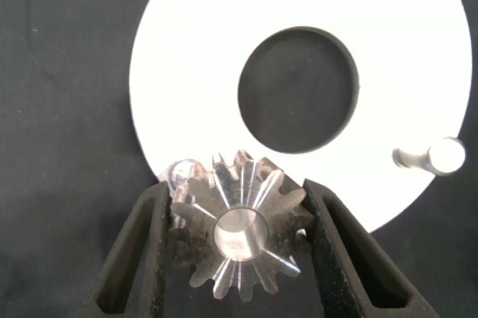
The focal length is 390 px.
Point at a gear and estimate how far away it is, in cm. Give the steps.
Location: (240, 221)
Edges: (238, 153), (245, 300)
Span in pixels = √((245 − 238)² + (300 − 153)²) = 147 px
True span ≈ 4.3 cm
Depth = focal length × true span ÷ span in pixels = 390 × 4.3 ÷ 147 = 11.4 cm
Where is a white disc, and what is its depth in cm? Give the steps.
Location: (403, 38)
Edges: (133, 114), (464, 114)
Span in pixels = 464 − 133 = 331 px
True span ≈ 13.5 cm
Depth = focal length × true span ÷ span in pixels = 390 × 13.5 ÷ 331 = 15.9 cm
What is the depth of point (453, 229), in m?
0.174
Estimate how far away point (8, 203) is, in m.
0.178
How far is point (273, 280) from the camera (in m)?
0.110
